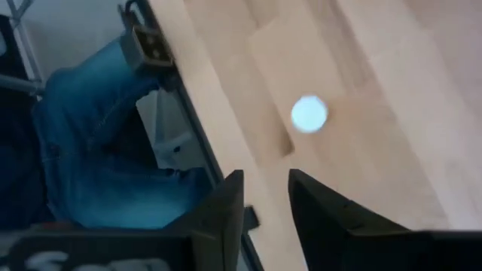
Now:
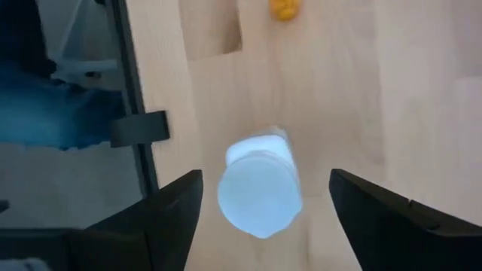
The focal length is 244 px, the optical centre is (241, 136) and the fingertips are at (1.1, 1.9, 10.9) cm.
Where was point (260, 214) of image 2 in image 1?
out of view
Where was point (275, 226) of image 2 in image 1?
out of view
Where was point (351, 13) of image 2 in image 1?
[371, 108]
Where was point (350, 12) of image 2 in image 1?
[370, 107]
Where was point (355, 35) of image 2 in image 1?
[380, 122]
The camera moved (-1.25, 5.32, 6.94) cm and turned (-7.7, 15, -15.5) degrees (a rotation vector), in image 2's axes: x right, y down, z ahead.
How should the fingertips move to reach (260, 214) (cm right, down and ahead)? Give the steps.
Match in image 1: out of view, so can't triangulate
Estimated depth ≈ 11.3 cm
Right of the camera = (x - centre x) · depth / focal length = (260 - 241) · 11.3 / 244 = 0.9 cm
Down from the camera = (y - centre y) · depth / focal length = (214 - 136) · 11.3 / 244 = 3.6 cm
Offset = (right, down, depth) - fingertips = (0.9, 3.6, 11.3) - (1.1, 1.9, 10.9) = (-0.2, 1.7, 0.4) cm
Between the fingers? maybe
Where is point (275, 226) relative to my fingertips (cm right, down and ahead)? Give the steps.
Match in image 1: out of view, so can't triangulate
Estimated depth ≈ 11.3 cm
Right of the camera = (x - centre x) · depth / focal length = (275 - 241) · 11.3 / 244 = 1.6 cm
Down from the camera = (y - centre y) · depth / focal length = (226 - 136) · 11.3 / 244 = 4.2 cm
Offset = (right, down, depth) - fingertips = (1.6, 4.2, 11.3) - (1.1, 1.9, 10.9) = (0.5, 2.3, 0.4) cm
Between the fingers? no
